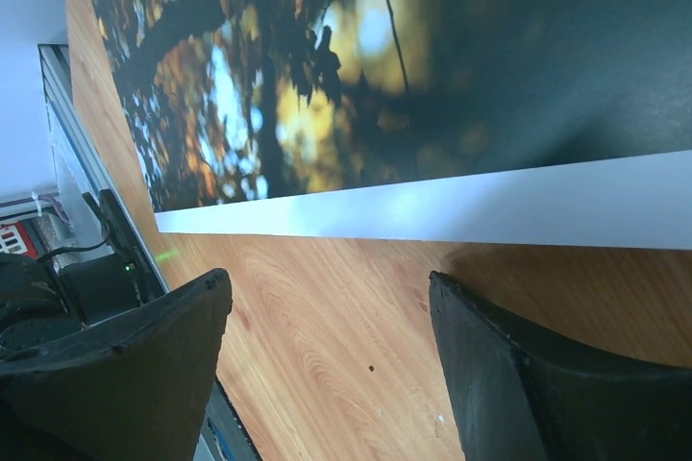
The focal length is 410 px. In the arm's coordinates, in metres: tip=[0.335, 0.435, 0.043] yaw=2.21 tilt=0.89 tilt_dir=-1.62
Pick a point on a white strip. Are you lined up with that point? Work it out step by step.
White strip: at (663, 201)
Where the gripper would land, going straight down: (379, 256)
Error right in the picture ≈ 0.088 m
Error up in the picture ≈ 0.046 m
Picture right, in the arm's axes = (cos(yaw), sin(yaw)) = (cos(2.21), sin(2.21)) = (-0.597, 0.803)
Picture up, in the arm's axes = (-sin(yaw), cos(yaw)) = (-0.803, -0.597)
Move = error right × picture right + error up × picture up = 0.088 × (-0.597, 0.803) + 0.046 × (-0.803, -0.597) = (-0.089, 0.043) m
New position = tip + move = (0.335, 0.435) + (-0.089, 0.043) = (0.246, 0.478) m
Length of the move = √((-0.089)² + 0.043²) = 0.099 m
Lined up (within 0.02 m)? 0.099 ≥ 0.02, so no
